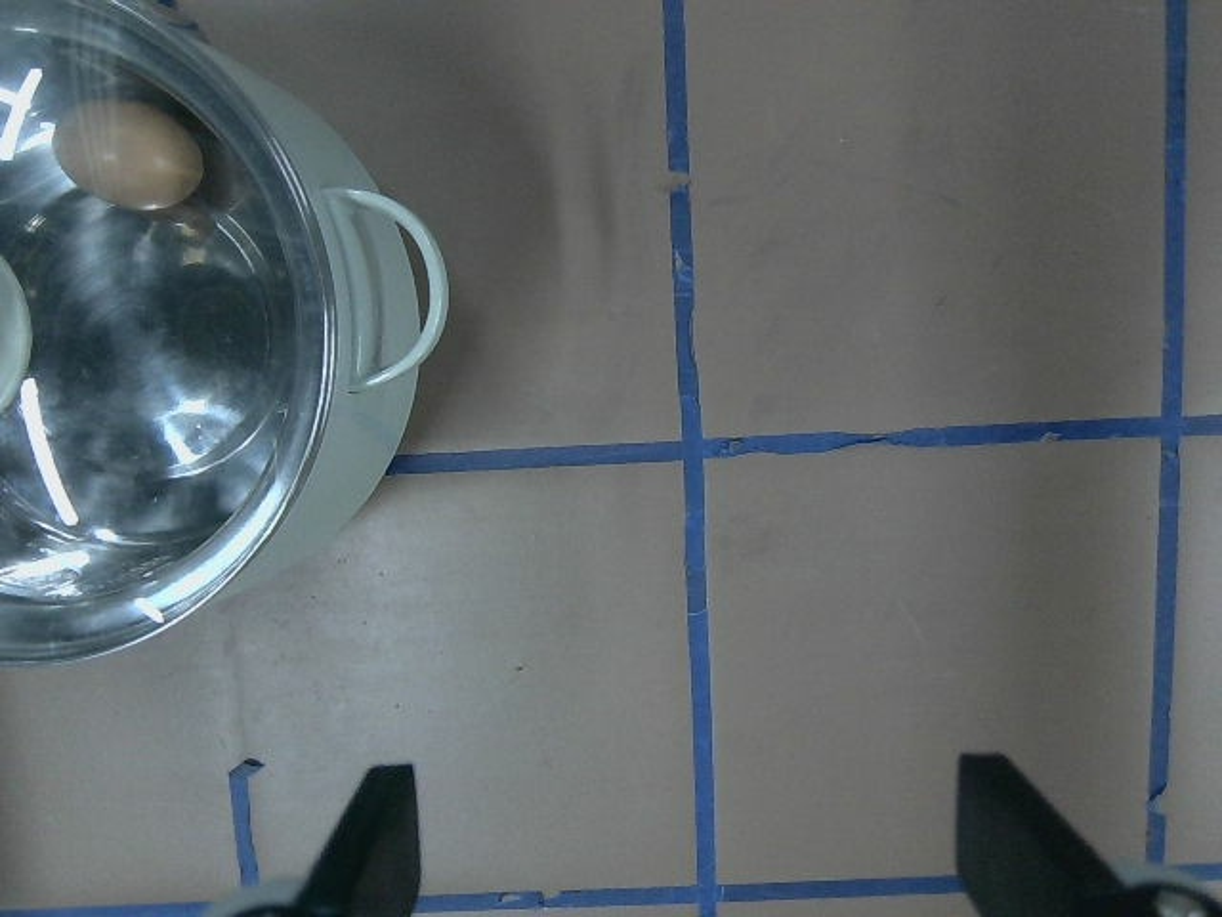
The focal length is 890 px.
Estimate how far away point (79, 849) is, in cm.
47.4
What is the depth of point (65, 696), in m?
0.464
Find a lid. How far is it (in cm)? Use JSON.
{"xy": [167, 344], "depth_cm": 39.8}
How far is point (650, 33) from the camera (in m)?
0.416
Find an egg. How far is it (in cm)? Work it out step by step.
Position in the image: (125, 151)
Edge pixels: (56, 155), (201, 155)
Span in pixels = 201 - 56 = 145 px
Real span ≈ 6.4 cm
Depth = focal length × real span / span in pixels = 890 × 6.4 / 145 = 39.3 cm
